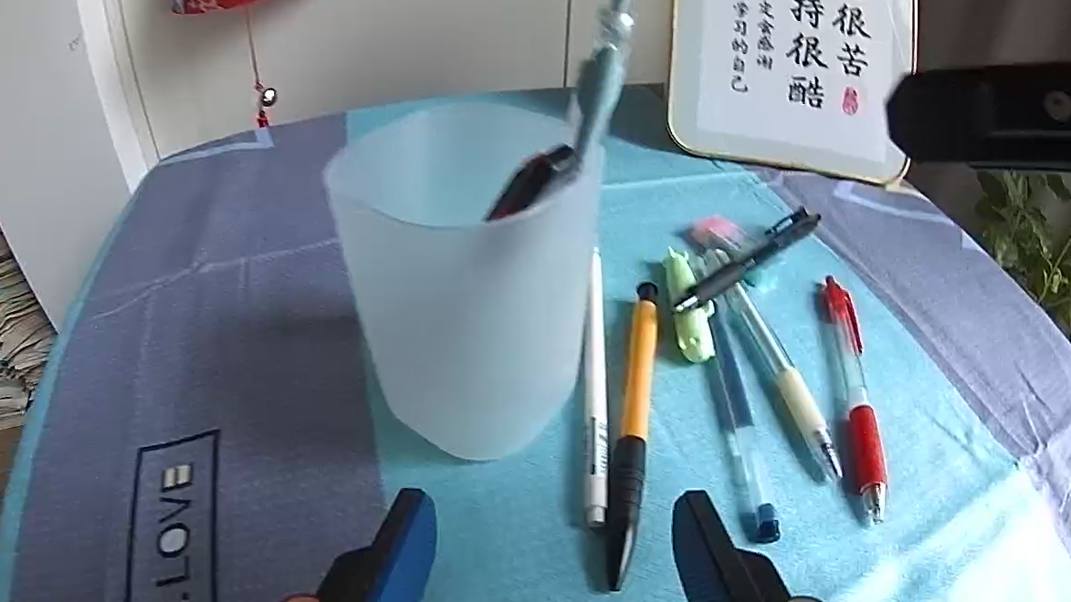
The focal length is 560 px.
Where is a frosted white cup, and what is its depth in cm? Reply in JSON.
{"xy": [471, 311], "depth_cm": 13.9}
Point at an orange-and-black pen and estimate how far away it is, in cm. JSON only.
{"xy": [629, 455], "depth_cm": 18.2}
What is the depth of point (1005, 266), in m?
0.437
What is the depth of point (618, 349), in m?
0.226
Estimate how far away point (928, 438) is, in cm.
20.0
